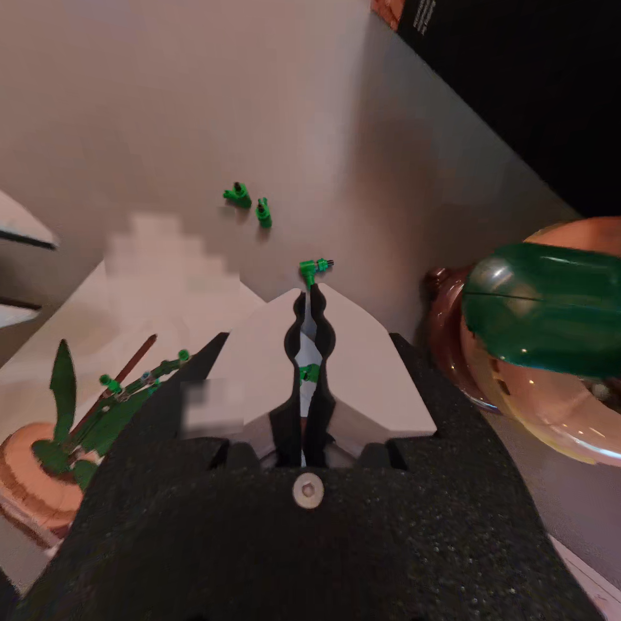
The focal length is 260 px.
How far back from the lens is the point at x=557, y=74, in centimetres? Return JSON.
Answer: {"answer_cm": 12.0}
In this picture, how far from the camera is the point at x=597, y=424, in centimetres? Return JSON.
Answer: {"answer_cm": 7.6}
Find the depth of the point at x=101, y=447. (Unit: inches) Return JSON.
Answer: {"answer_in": 5.7}
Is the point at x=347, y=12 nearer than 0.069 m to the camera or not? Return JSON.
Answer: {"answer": false}
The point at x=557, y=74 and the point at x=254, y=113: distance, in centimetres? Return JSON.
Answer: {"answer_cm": 15.4}
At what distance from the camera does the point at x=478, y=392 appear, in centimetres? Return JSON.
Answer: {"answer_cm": 12.3}
